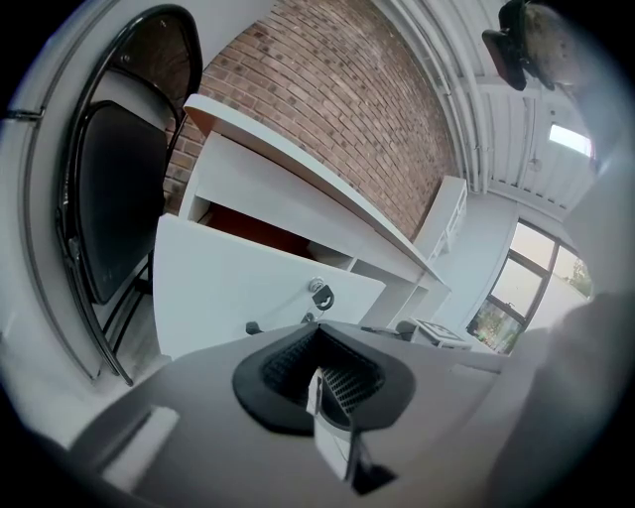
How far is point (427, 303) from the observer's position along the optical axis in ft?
4.073

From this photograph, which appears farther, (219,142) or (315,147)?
(315,147)

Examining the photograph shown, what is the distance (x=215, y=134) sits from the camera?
123mm

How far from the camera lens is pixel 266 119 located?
51.9 cm

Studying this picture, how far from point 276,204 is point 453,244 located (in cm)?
282.4

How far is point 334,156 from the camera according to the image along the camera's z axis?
2.465ft

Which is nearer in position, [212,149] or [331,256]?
[212,149]

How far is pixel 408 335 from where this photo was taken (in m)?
0.137

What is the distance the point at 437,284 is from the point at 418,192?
95.6 centimetres

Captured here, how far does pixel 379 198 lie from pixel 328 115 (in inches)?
26.68

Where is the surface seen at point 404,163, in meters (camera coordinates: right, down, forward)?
(0.722, -0.729, 1.028)

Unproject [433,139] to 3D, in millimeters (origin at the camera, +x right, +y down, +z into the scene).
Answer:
(1188, -1147, 1082)

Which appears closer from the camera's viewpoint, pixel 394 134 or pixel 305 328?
pixel 305 328

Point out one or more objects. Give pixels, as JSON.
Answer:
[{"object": "black chair", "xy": [118, 199]}, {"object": "small lock", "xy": [322, 293]}, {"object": "brick wall", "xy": [327, 109]}]

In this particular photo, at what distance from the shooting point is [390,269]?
443 mm

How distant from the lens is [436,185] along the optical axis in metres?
1.419

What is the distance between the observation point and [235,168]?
152mm

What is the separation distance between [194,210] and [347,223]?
0.816ft
